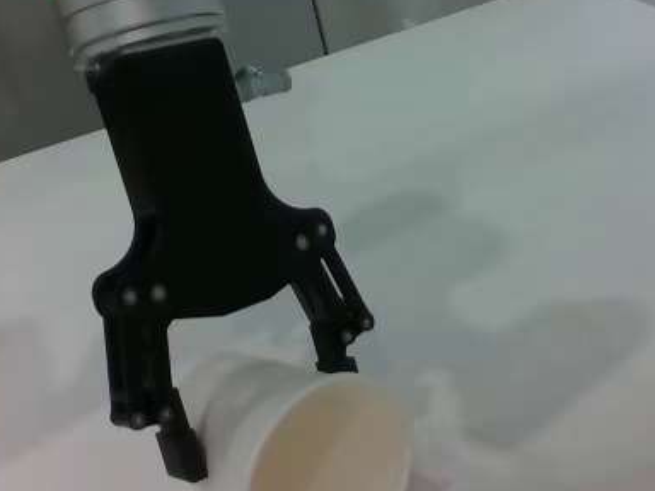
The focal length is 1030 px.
the point at (413, 5) farther than the point at (550, 12) by:
0.590 metres
the point at (77, 261) farther than the point at (418, 420) by:
0.168 metres
the point at (597, 406) farther than the point at (210, 140) by:
0.093 metres
the point at (468, 231) z-depth:
0.544 metres
the point at (210, 140) → the point at (468, 231) length:
0.248 metres
